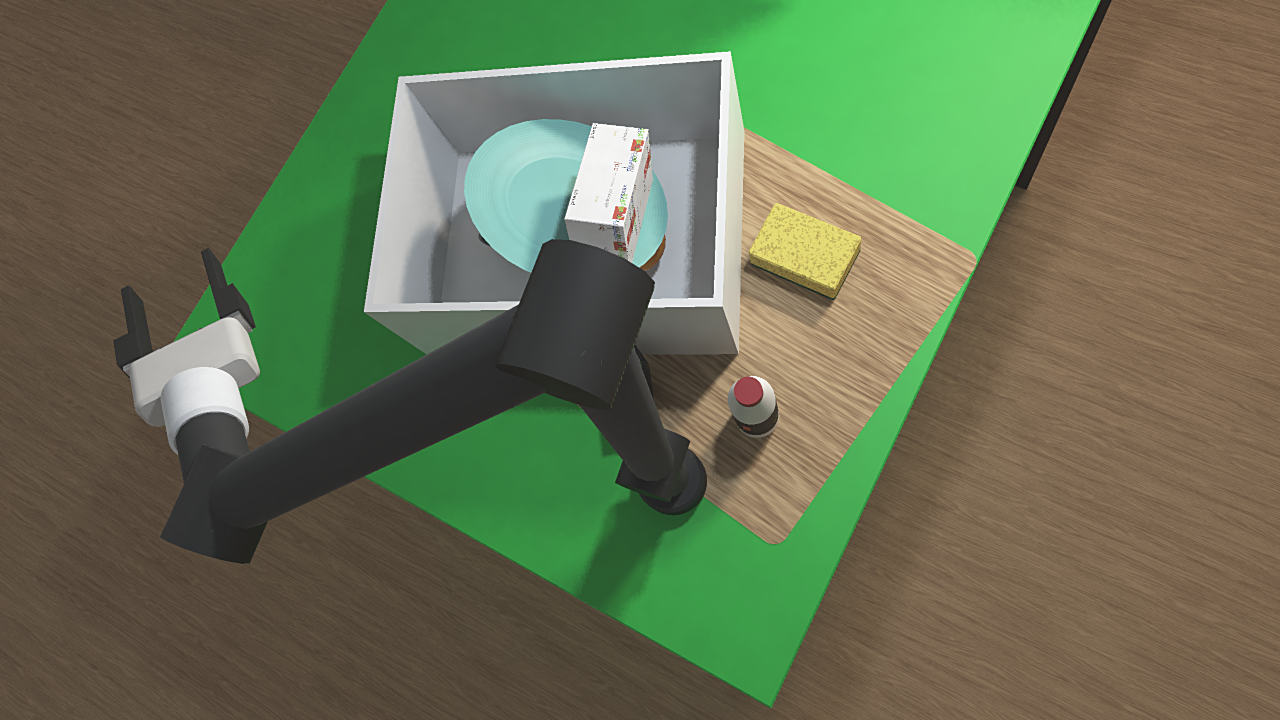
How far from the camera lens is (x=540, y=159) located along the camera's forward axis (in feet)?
3.478

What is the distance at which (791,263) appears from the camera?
41.17 inches

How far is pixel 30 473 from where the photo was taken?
2.320 metres

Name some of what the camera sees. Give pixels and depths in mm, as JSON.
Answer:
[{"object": "bottle", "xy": [753, 406], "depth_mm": 933}, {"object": "box", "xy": [611, 190], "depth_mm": 926}]

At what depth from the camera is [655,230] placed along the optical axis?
1040 millimetres

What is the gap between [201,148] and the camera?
2511 mm

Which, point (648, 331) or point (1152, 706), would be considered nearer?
point (648, 331)

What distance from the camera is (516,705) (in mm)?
1904

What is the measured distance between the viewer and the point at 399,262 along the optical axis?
105.3 cm

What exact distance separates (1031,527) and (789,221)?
108.2cm

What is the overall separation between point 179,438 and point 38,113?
8.670 ft

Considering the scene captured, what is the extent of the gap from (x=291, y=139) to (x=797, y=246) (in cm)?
187.5

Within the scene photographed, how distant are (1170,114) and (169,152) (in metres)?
2.577

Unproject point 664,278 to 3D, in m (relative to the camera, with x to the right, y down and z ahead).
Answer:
(0.031, -0.102, 1.110)

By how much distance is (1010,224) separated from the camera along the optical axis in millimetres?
1981

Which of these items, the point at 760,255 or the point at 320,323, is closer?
the point at 760,255

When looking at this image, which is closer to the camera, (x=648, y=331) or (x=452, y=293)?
(x=648, y=331)

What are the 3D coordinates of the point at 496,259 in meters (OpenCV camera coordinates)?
(-0.188, -0.132, 1.166)
